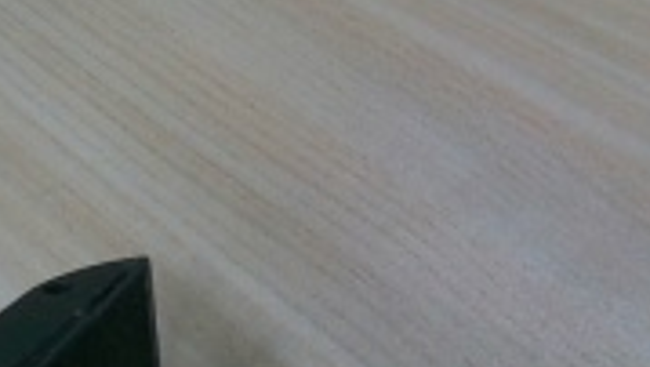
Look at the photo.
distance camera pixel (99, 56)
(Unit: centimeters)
13.4 cm

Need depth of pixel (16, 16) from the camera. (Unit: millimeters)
141 mm

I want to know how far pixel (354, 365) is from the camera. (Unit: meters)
0.102 m

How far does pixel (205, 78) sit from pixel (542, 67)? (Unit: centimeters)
5.3 cm

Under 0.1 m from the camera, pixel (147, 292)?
yes

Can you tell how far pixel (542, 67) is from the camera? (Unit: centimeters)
12.3 cm

